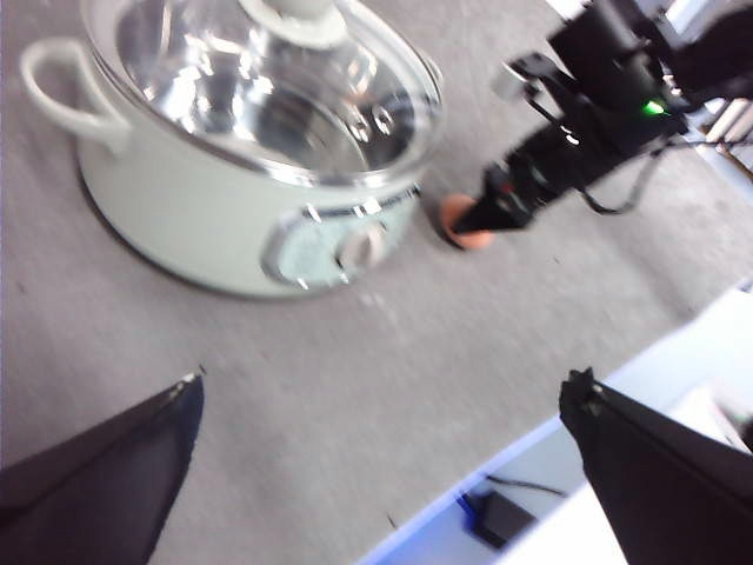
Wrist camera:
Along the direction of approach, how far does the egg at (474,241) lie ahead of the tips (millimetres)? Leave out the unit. 392
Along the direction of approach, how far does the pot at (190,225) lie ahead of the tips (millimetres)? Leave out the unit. 201
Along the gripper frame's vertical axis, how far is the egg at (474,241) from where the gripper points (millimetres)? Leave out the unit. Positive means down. 74
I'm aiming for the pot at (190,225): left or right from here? left
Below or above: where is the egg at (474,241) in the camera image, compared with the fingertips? above
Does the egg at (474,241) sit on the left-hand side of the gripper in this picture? no
